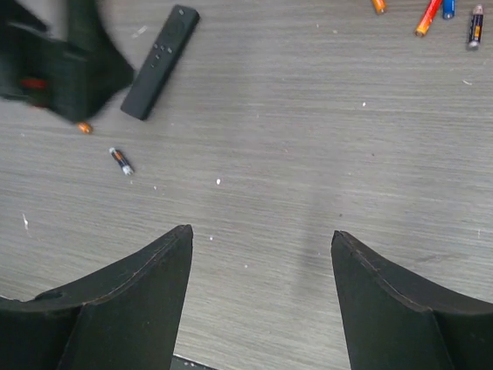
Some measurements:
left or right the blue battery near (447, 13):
right
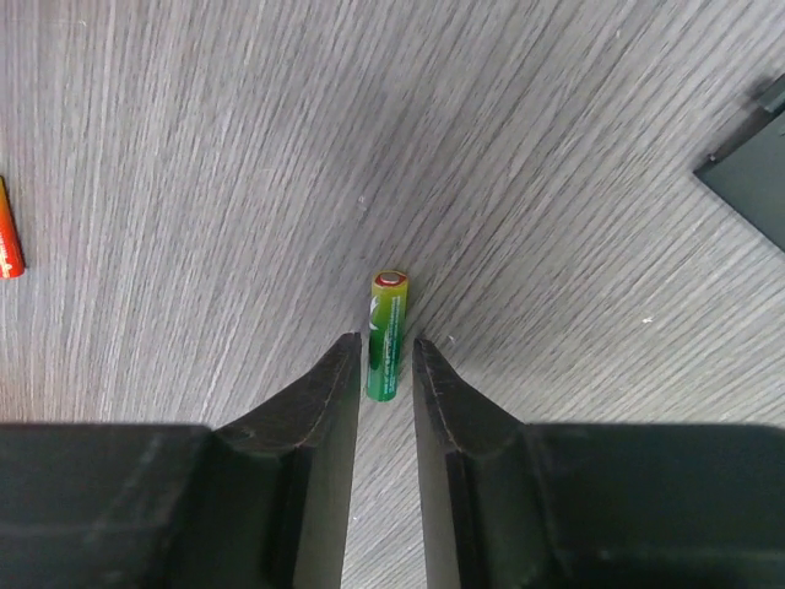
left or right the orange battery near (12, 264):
left
